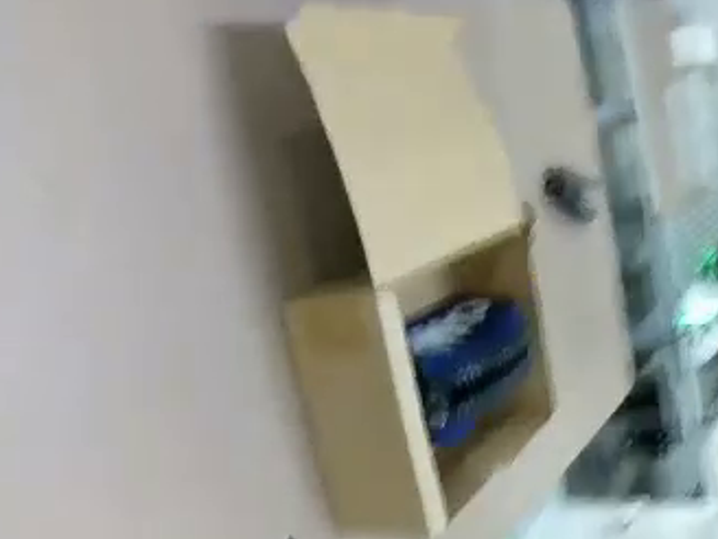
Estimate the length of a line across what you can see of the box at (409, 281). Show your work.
Actual span: about 37.7 cm
Opposite edges: (373, 12), (442, 529)
Apparent span = sqrt((442 - 373)^2 + (529 - 12)^2) = 522 px
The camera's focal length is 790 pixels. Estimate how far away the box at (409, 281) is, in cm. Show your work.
Distance = focal length * actual span / apparent span = 790 * 37.7 / 522 = 57.1 cm
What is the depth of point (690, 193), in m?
2.189
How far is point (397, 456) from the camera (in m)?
0.537
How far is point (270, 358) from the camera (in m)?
0.545
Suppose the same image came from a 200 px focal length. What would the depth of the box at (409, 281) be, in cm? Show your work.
Distance = focal length * actual span / apparent span = 200 * 37.7 / 522 = 14.4 cm
